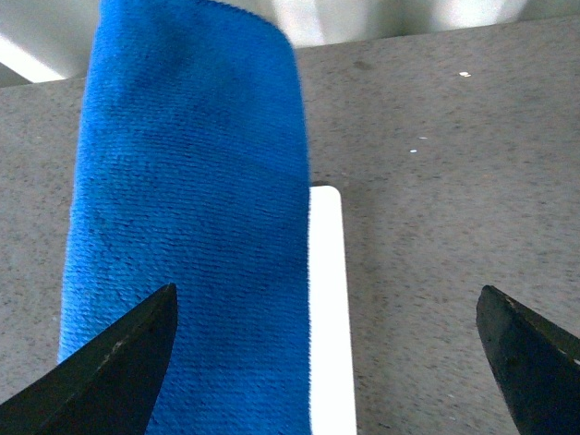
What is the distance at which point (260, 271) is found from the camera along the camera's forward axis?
150 millimetres

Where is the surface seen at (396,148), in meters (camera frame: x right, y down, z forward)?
(0.091, -0.059, 0.315)

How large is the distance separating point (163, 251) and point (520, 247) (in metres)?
0.263

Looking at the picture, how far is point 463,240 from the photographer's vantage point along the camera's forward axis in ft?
0.933

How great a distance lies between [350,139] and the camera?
1.064 ft

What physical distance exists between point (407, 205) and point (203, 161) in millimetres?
197

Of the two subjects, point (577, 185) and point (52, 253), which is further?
point (52, 253)

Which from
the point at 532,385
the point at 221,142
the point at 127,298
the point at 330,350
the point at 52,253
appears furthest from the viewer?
the point at 52,253

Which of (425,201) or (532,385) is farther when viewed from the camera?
(425,201)

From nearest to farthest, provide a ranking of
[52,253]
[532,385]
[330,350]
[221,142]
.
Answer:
[532,385] < [221,142] < [330,350] < [52,253]

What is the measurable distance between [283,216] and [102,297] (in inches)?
3.07

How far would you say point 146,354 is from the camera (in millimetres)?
82

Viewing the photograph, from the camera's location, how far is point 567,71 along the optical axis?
313 millimetres

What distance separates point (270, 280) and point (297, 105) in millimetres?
94

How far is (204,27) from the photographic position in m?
0.176

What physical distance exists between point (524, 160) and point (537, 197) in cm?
3.2

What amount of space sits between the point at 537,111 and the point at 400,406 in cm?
26.2

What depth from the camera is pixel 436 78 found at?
1.082ft

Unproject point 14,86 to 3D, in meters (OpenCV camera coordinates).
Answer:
(-0.309, -0.147, 0.411)

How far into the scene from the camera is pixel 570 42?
32.1cm

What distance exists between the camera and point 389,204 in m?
0.302

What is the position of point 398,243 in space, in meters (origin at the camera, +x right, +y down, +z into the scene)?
(0.086, 0.020, 0.291)

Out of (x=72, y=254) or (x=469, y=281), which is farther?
(x=469, y=281)
